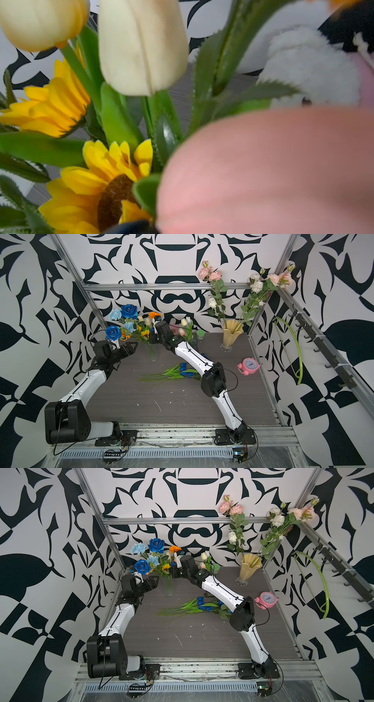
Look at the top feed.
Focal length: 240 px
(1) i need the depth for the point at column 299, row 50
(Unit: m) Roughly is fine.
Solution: The depth is 0.31 meters.
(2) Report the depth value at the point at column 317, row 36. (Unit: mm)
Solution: About 314 millimeters from the camera.
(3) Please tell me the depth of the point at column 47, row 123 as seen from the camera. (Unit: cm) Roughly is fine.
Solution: I'd say 11 centimeters.
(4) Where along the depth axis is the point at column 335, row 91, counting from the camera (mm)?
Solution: Somewhere near 262 millimeters.
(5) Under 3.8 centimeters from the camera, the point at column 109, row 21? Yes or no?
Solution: no
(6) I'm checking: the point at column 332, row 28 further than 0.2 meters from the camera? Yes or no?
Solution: yes
